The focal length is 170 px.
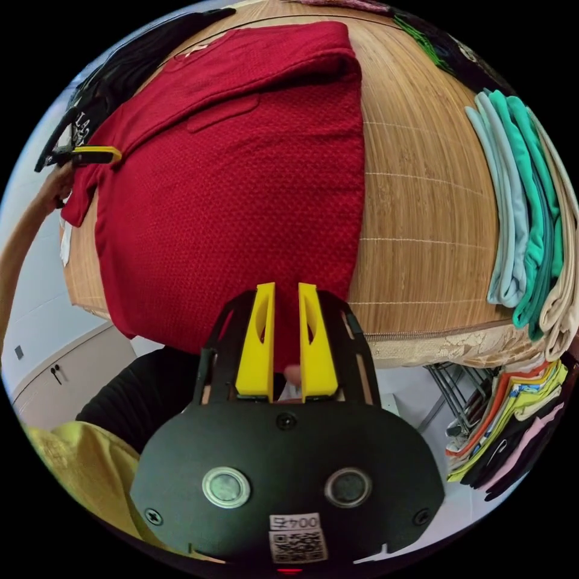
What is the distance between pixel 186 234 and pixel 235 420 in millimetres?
212

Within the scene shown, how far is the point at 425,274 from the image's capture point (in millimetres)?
146

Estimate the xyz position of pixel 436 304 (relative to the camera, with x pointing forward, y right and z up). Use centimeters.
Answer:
(15.1, 17.0, -1.2)

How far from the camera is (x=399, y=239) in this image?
0.472 ft

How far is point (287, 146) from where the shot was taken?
0.132 metres

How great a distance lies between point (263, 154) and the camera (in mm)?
139

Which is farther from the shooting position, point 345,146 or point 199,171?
point 199,171

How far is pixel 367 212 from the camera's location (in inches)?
5.70

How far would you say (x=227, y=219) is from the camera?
0.165 metres

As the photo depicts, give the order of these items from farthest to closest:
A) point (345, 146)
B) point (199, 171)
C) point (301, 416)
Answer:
point (199, 171) > point (345, 146) > point (301, 416)

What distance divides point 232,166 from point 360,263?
0.174m

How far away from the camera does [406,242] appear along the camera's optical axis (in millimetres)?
143

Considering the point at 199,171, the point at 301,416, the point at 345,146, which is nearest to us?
the point at 301,416

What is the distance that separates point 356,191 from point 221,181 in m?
0.143

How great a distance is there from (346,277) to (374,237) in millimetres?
52

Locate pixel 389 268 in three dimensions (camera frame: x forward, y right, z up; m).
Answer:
(0.154, 0.102, 0.027)

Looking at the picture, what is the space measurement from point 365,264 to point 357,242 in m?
0.029

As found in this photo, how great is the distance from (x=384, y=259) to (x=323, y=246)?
0.065m

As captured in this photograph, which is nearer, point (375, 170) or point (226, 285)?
point (375, 170)

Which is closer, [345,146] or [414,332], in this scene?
[345,146]

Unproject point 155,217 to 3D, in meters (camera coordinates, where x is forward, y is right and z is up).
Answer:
(0.182, -0.196, 0.111)

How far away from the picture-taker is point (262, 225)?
0.528ft

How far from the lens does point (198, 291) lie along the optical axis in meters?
0.199
